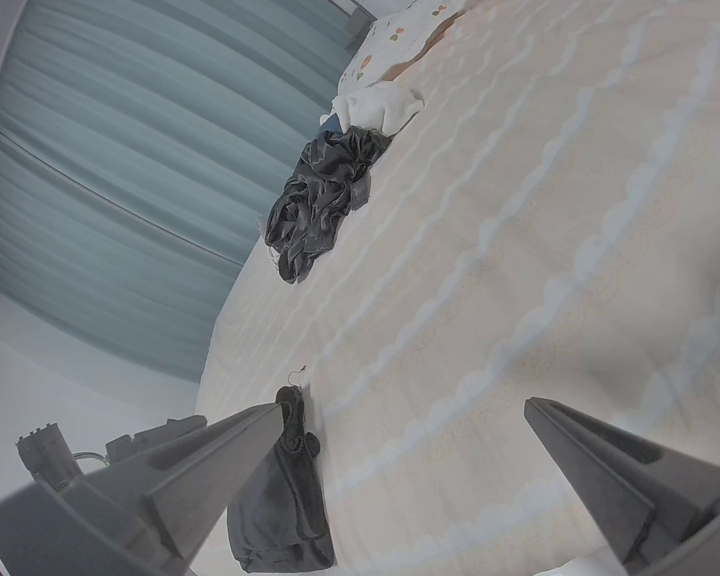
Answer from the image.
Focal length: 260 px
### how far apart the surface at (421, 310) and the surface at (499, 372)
91 millimeters.

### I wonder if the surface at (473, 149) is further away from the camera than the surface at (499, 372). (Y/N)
Y.

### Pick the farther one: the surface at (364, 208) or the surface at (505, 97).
The surface at (364, 208).

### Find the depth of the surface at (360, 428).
229 millimeters.

